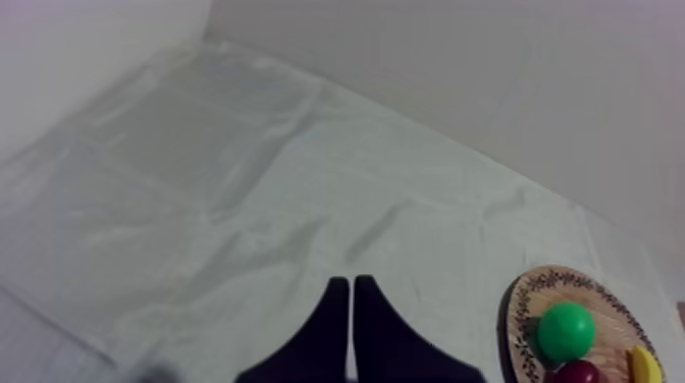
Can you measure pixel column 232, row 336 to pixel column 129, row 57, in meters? Looks like 0.438 m.
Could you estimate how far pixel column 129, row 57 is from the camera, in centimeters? Depth: 49.3 cm.
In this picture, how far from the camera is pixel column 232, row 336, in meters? 0.287 m or so.
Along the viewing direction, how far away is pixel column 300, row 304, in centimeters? The camera is 33.0 cm from pixel column 300, row 304.
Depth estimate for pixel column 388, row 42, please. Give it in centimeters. That's 62.0 cm.
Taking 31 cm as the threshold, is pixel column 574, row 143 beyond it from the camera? Yes
